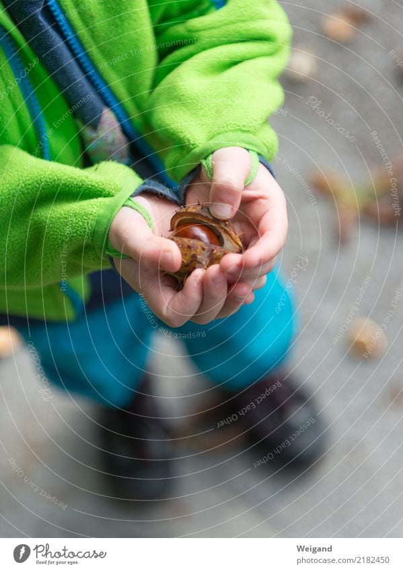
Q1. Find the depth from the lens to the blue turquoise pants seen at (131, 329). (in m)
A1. 0.775 m

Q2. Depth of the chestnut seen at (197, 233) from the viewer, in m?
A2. 0.610 m

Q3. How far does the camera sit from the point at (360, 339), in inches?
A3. 32.5 in

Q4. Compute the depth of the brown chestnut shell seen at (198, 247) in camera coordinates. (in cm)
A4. 60.2 cm

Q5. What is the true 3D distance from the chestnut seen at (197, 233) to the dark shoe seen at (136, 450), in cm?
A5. 28.4 cm

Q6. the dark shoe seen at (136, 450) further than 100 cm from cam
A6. Nope

